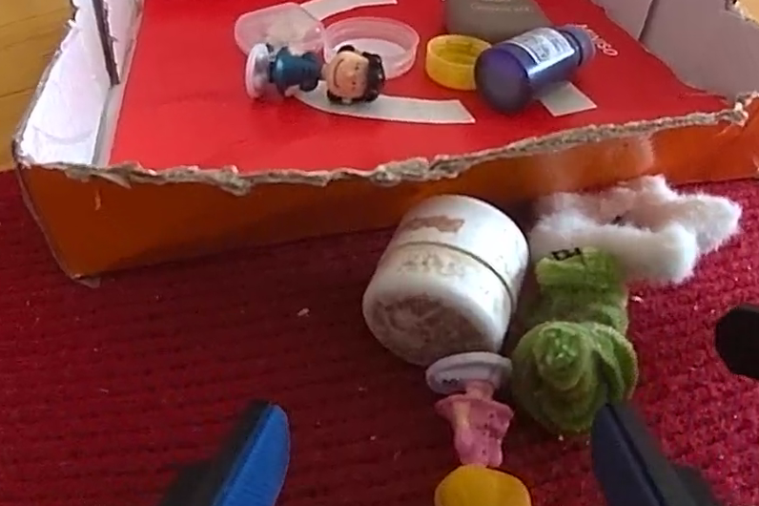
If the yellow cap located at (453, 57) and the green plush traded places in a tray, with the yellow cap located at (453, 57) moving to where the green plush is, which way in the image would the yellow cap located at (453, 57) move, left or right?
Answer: Right
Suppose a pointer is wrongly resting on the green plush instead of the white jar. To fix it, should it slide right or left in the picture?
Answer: Left
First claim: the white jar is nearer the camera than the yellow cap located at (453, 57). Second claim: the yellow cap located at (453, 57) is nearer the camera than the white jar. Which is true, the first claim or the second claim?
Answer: The first claim
